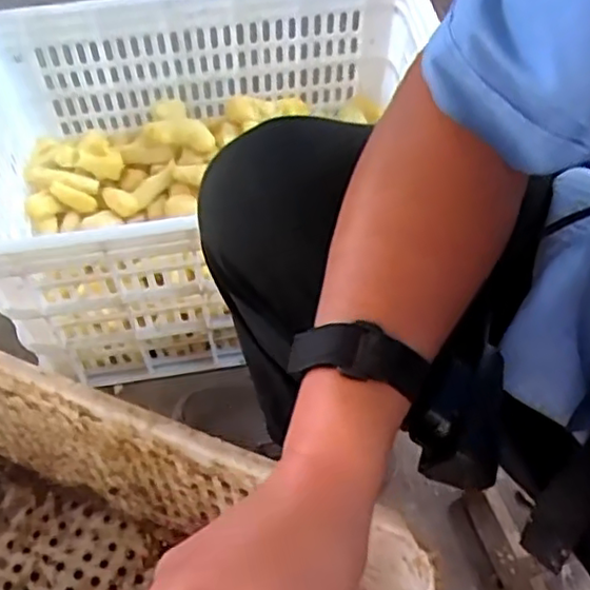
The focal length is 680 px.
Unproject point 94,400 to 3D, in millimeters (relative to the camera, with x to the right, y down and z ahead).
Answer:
(-155, 82, 515)

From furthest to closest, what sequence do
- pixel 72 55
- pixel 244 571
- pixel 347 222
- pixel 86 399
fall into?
pixel 72 55, pixel 86 399, pixel 347 222, pixel 244 571

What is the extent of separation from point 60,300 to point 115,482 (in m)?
0.194

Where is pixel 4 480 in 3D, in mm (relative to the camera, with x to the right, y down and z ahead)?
(-337, 216, 767)

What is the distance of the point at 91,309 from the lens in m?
0.715

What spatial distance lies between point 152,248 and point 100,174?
0.920 ft

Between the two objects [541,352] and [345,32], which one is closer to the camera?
[541,352]

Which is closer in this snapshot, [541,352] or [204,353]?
[541,352]

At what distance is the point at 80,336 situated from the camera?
75.0cm

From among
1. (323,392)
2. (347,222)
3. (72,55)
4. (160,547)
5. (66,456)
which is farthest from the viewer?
(72,55)

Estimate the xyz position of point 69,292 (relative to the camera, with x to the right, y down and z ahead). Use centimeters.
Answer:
(-23.0, -0.2, 68.8)

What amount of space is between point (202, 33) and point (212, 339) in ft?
1.219

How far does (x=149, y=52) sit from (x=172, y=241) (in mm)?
348

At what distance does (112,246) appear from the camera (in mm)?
624

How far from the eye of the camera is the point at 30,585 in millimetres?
701

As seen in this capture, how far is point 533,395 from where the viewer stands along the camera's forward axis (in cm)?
36.5

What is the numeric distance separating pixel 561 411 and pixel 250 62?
2.284ft

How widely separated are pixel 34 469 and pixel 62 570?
11.8cm

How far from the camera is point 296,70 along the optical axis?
910 millimetres

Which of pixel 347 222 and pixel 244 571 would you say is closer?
pixel 244 571

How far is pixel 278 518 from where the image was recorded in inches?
11.01

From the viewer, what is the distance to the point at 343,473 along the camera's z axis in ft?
0.952

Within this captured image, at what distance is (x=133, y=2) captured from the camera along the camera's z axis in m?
0.779
